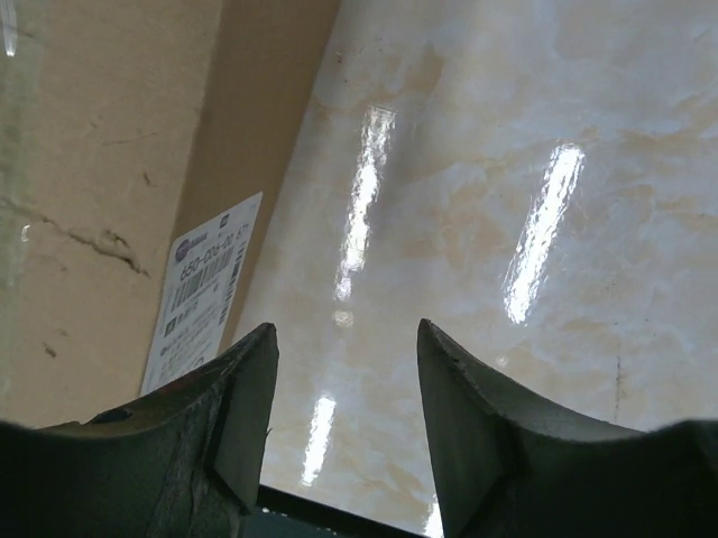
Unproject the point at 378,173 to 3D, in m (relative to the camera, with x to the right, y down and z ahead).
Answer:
(0.010, -0.050, 0.219)

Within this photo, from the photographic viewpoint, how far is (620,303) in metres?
0.22

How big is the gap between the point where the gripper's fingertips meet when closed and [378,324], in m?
0.10

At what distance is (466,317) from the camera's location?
23.6 centimetres

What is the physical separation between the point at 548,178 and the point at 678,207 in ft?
0.19

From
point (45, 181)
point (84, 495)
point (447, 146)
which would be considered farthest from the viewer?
point (447, 146)

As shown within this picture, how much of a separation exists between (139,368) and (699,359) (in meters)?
0.26

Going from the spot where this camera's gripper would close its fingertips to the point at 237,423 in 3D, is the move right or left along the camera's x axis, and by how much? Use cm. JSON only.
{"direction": "left", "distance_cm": 2.2}

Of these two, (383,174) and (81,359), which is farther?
(383,174)

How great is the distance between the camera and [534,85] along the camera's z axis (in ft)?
0.63

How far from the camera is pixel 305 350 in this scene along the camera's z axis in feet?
0.86

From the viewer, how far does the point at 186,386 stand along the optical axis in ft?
0.29

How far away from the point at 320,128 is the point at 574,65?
11.8 cm

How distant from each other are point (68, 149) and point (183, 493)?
0.12m

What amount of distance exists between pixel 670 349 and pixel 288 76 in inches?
8.81

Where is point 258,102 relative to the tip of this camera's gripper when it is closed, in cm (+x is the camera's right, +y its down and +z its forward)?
(-3.1, -7.9, 0.4)

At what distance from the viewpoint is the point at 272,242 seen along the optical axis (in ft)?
0.80

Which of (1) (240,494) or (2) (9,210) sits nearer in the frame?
(1) (240,494)

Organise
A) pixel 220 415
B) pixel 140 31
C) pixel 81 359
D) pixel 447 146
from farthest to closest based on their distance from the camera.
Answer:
1. pixel 447 146
2. pixel 81 359
3. pixel 140 31
4. pixel 220 415

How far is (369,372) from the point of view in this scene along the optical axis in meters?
0.26

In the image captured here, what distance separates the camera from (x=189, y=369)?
0.21 meters

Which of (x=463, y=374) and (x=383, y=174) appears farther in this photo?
(x=383, y=174)

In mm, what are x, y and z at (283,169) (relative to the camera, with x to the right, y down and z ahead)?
(-38, -52, 221)

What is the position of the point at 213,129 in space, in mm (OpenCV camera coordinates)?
(-43, -43, 130)

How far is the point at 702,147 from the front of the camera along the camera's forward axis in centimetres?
18.9

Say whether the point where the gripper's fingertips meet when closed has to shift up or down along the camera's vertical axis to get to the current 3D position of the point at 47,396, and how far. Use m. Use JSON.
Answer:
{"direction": "down", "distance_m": 0.029}

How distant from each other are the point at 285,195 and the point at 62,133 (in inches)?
4.42
